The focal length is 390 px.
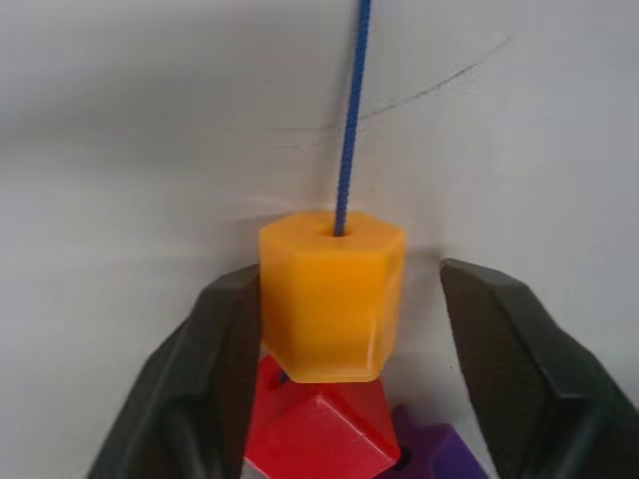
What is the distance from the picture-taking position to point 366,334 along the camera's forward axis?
0.08m

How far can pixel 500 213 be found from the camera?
10.3 centimetres

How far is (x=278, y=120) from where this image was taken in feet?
0.30

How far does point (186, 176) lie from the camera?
0.317 ft

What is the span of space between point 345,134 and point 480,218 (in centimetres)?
4.2

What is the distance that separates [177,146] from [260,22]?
0.03 meters

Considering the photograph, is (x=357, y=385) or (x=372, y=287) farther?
(x=357, y=385)

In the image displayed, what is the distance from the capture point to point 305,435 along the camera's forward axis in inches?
3.50

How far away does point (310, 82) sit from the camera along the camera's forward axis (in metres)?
0.09

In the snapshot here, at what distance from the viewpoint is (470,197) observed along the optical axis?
0.331 ft

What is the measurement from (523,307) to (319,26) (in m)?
0.07

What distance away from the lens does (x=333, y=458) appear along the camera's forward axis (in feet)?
0.30

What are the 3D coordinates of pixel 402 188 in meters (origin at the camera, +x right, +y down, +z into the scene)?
(0.021, -0.012, 0.099)

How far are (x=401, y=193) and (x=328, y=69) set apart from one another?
0.03 m

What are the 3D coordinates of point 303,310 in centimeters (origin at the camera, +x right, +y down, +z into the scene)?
(-0.3, 1.5, 7.8)

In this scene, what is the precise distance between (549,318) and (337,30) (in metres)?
0.07

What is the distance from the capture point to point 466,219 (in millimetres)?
103

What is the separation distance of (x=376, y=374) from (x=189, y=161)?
0.216 ft

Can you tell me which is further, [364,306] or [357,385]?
[357,385]

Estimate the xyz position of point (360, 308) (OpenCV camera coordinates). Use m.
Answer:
(0.008, 0.014, 0.078)
